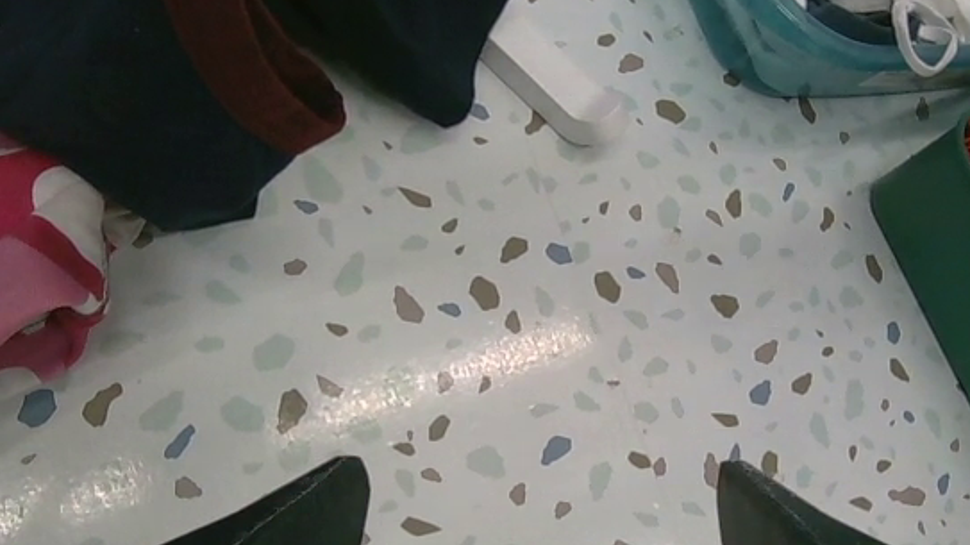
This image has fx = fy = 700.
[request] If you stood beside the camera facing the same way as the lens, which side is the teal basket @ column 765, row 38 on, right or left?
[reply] right
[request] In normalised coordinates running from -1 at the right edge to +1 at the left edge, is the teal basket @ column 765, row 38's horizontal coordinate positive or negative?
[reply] negative
